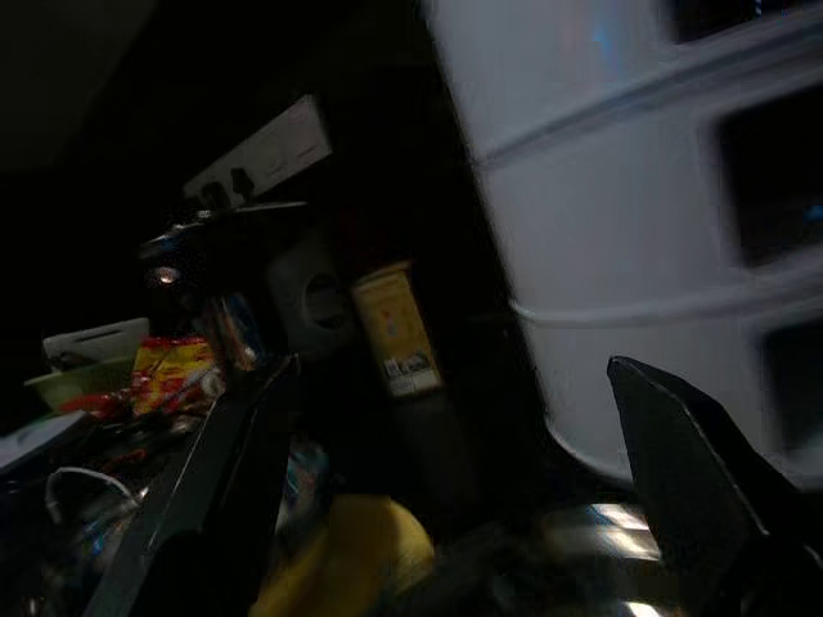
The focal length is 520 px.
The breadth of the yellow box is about 6.8 centimeters.
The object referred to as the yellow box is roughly 15.0 centimeters long.
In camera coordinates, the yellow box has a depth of 60.4 centimeters.
